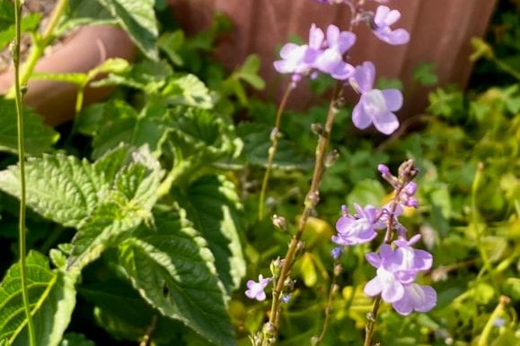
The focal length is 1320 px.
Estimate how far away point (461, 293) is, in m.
0.523
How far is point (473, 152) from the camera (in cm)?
63.6
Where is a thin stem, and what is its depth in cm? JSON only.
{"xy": [17, 67], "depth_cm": 34.3}
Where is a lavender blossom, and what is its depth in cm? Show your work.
Pixel: (401, 276)
Edges: (389, 244), (412, 311)
Size in the image = √((412 - 389)² + (311 - 244)²) = 71 px
Actual size ≈ 1.6 cm
Depth = focal length · actual size / size in the image = 1320 · 1.6 / 71 = 29.7 cm
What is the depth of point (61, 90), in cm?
53.5
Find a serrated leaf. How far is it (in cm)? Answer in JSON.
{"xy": [83, 185], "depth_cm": 46.8}
